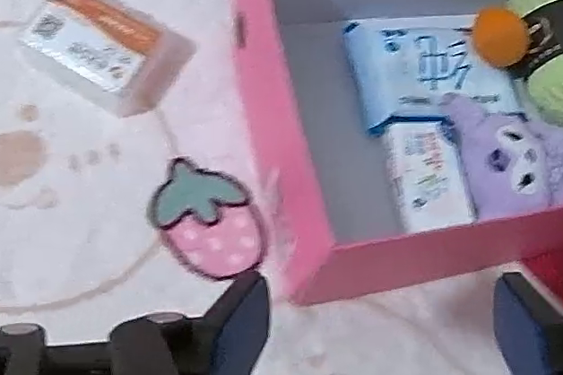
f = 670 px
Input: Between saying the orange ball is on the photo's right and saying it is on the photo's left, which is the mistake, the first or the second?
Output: The second.
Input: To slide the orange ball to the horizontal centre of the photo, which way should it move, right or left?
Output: Left.
